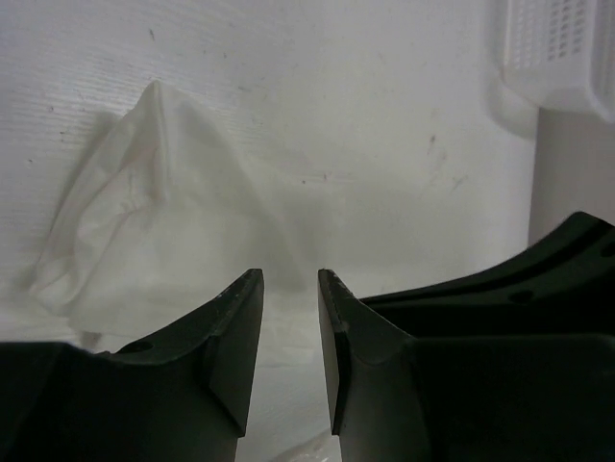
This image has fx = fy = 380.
Is pixel (333,14) farther from the camera than pixel (562,147), or is it the other way around? -> pixel (562,147)
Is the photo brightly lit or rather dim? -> Rather dim
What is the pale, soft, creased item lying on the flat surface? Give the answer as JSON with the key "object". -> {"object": "piece of white cloth"}
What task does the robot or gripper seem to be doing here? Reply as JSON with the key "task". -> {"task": "handling or folding a piece of cloth"}
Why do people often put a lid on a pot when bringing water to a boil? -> A lid traps heat so the water boils sooner.
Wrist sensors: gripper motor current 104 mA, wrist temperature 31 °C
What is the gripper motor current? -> 104 mA
